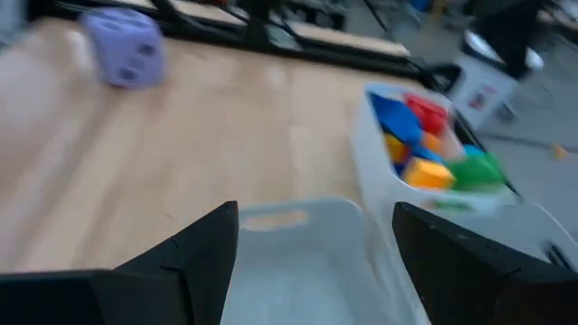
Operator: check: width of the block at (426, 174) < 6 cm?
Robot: Yes
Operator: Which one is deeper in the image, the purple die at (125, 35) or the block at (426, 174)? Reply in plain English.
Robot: The purple die sits farther back.
